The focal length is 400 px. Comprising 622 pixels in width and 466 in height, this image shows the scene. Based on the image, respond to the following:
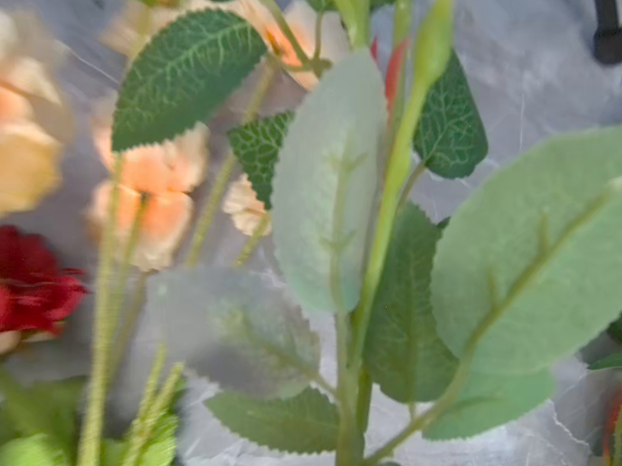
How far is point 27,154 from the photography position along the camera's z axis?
0.125 m

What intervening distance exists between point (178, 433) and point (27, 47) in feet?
0.491

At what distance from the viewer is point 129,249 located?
187 millimetres

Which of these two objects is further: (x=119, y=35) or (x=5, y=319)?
(x=119, y=35)

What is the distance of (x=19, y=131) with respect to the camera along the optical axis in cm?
13.0

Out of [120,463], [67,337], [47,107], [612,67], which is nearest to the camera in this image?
[47,107]

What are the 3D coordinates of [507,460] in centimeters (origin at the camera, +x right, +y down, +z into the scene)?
(10.0, 10.8, 18.6)

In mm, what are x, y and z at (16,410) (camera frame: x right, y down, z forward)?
(-100, 58, 142)

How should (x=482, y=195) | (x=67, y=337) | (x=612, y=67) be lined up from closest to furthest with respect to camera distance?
(x=482, y=195) → (x=67, y=337) → (x=612, y=67)

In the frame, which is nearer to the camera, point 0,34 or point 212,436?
point 0,34

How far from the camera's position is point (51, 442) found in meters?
0.149

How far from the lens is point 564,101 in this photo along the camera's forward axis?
9.07 inches

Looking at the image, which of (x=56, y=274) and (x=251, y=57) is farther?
(x=56, y=274)

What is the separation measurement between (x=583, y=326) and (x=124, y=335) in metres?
0.185

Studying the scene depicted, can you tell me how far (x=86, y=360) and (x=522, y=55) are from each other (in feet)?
0.911

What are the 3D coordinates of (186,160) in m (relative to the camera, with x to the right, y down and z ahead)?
(-0.053, -0.029, 0.183)

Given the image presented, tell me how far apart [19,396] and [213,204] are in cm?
10.3

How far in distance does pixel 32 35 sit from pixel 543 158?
153mm

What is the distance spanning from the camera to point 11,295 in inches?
5.63

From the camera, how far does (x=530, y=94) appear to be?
0.754 ft

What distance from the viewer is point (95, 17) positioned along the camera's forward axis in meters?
0.229

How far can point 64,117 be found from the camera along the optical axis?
146 millimetres

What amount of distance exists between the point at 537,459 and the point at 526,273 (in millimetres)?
176
